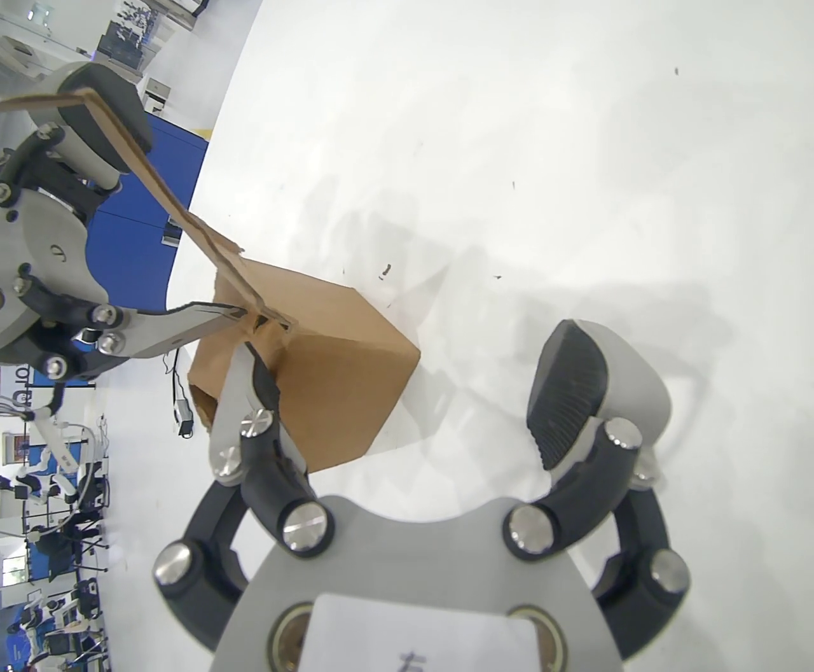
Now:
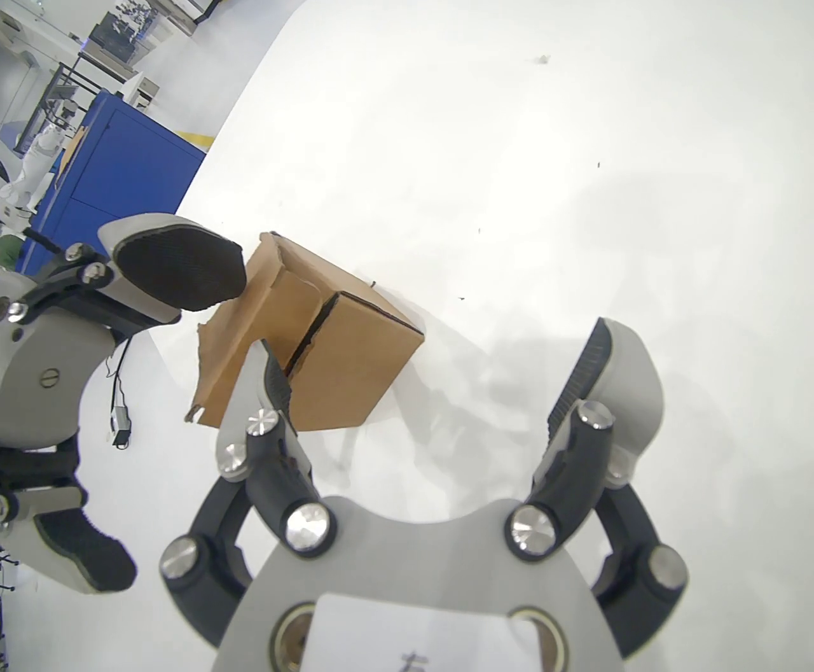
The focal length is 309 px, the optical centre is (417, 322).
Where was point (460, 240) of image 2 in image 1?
[490, 201]
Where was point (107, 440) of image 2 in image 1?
[173, 431]
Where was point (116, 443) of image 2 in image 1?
[181, 433]
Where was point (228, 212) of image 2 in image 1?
[233, 204]
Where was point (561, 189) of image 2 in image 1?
[628, 112]
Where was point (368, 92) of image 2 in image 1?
[362, 37]
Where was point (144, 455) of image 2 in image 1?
[206, 442]
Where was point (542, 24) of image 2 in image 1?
out of view
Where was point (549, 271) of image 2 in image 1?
[620, 229]
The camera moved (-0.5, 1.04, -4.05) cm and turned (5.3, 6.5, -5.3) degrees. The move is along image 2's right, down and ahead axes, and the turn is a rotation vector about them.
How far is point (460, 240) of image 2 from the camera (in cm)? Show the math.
In image 1: (490, 201)
Lens distortion: small
Without the rotation = (490, 201) rotated by (-5.3, -6.5, 5.3) degrees = (461, 240)
Disparity in x = 461 - 460 = 1 px, too small to triangulate
Depth ≈ 20.9 cm
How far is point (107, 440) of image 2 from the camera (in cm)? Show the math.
In image 1: (173, 431)
Lens distortion: too large to triangulate
Depth ≈ 216.1 cm
